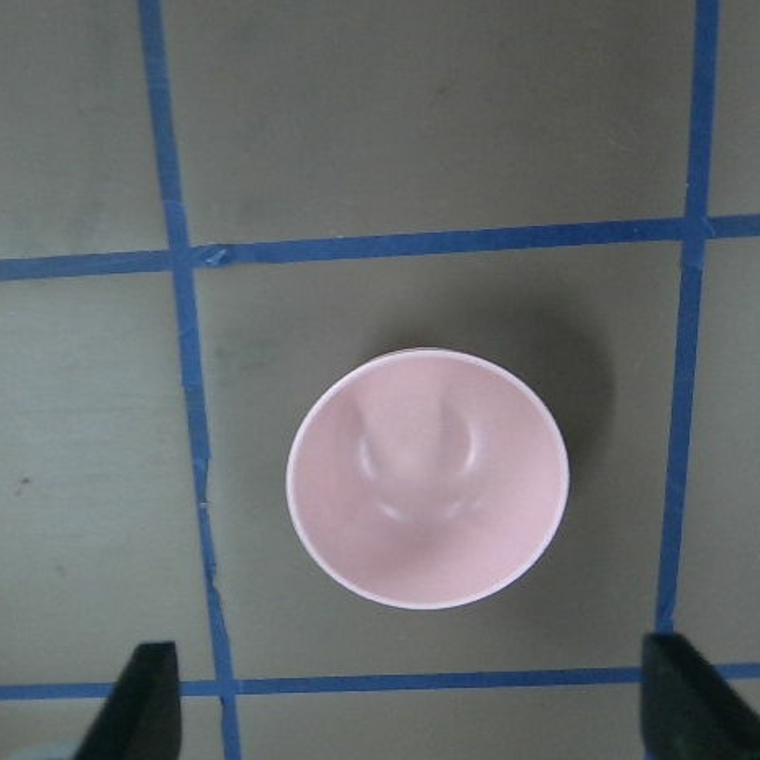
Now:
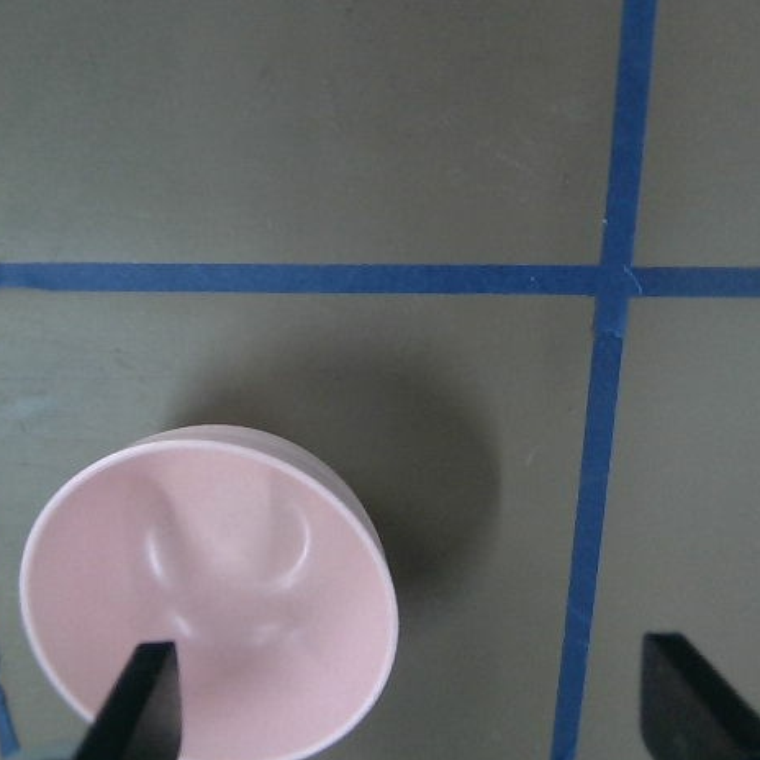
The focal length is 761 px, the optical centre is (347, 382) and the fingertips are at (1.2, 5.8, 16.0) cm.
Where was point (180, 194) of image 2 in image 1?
[375, 183]
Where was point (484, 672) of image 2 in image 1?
[603, 539]
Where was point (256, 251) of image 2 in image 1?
[431, 222]
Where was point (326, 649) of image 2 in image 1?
[502, 513]
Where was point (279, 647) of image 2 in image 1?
[461, 519]
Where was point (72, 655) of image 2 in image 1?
[321, 532]
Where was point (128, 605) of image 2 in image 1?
[350, 496]
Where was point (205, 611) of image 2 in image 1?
[403, 498]
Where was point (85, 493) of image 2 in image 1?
[329, 406]
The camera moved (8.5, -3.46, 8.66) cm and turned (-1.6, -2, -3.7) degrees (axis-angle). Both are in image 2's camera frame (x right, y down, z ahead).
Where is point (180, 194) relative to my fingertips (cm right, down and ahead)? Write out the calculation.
Same point in image 1: (375, 183)
Lens distortion: small
With the camera's turn undone = (375, 183) rotated by (1.6, 2, 3.7) degrees = (416, 163)
Disparity in x = 416 − 180 = 236 px
Pixels from centre = 416 − 347 = 69 px
Depth = (focal length × move right − pixels from centre × move ahead) / disparity = (761 × 8.5 − 69 × 8.66) / 236 = (6468.5 − 597.54) / 236 = 5870.96 / 236 = 24.9 cm
Right of the camera = (x − centre x) × depth / focal length = (180 − 347) × 24.9 / 761 = -5.5 cm
Down from the camera = (y − centre y) × depth / focal length = (194 − 382) × 24.9 / 761 = -6.2 cm
Offset = (right, down, depth) − fingertips = (-5.5, -6.2, 24.9) − (1.2, 5.8, 16.0) = (-6.7, -12.0, 8.9) cm
Would closing now pinch that exact spot? no
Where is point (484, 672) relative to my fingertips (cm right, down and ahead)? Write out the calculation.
Same point in image 1: (603, 539)
Lens distortion: small
With the camera's turn undone = (603, 539) rotated by (1.6, 2, 3.7) degrees = (621, 536)
Disparity in x = 621 − 484 = 137 px
Pixels from centre = 621 − 347 = 274 px
Depth = (focal length × move right − pixels from centre × move ahead) / disparity = (761 × 8.5 − 274 × 8.66) / 137 = (6468.5 − 2372.84) / 137 = 4095.66 / 137 = 29.9 cm
Right of the camera = (x − centre x) × depth / focal length = (484 − 347) × 29.9 / 761 = 5.4 cm
Down from the camera = (y − centre y) × depth / focal length = (672 − 382) × 29.9 / 761 = 11.4 cm
Offset = (right, down, depth) − fingertips = (5.4, 11.4, 29.9) − (1.2, 5.8, 16.0) = (4.2, 5.6, 13.9) cm
Would closing now pinch that exact spot? no
